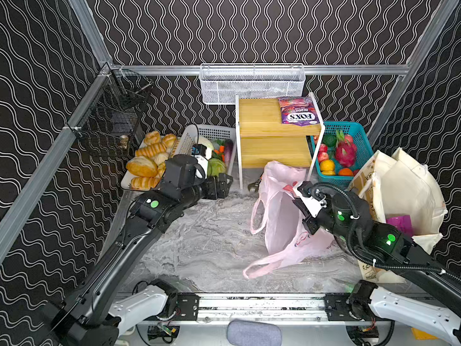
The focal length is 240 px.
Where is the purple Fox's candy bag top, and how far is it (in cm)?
(297, 111), 82.0 cm
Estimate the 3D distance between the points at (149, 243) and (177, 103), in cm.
78.6
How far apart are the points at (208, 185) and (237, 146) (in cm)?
24.9
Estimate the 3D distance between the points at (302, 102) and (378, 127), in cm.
55.4
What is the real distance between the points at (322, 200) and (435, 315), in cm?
34.5
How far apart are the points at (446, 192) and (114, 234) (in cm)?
120.4
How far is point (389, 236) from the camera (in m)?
0.483
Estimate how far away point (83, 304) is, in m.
0.385
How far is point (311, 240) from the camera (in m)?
0.775
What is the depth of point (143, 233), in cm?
44.7
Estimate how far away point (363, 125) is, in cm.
117.9
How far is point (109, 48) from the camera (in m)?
0.900
